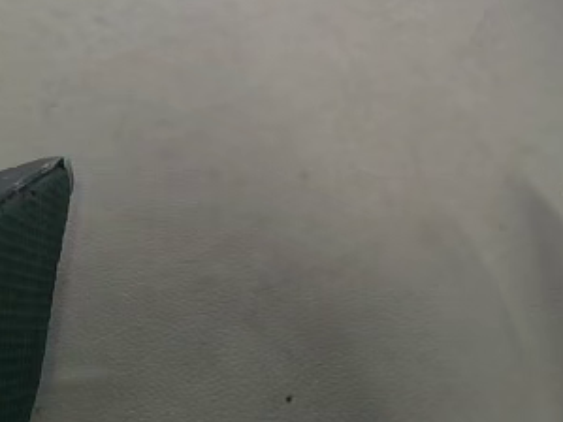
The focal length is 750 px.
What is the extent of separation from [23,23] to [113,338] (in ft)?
0.202

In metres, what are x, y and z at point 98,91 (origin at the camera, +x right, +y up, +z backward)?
(-0.030, 0.020, -0.120)

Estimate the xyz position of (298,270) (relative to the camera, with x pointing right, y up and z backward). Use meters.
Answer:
(0.002, -0.008, -0.107)

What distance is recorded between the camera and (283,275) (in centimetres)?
10.6

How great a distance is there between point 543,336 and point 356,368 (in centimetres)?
2.7

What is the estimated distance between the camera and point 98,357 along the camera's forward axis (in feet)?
0.317

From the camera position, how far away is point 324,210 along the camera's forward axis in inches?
4.47

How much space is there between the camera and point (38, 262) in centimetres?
9.2

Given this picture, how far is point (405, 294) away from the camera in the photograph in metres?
0.108

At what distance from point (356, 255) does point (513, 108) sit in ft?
0.143

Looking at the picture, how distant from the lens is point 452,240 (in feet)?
0.373

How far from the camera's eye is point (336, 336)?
103mm

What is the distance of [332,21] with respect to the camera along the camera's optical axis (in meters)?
0.137

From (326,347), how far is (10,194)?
0.046 m

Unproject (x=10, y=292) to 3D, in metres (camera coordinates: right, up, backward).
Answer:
(-0.029, -0.009, -0.081)

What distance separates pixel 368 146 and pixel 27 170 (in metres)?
0.054

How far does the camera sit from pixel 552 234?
0.382 feet
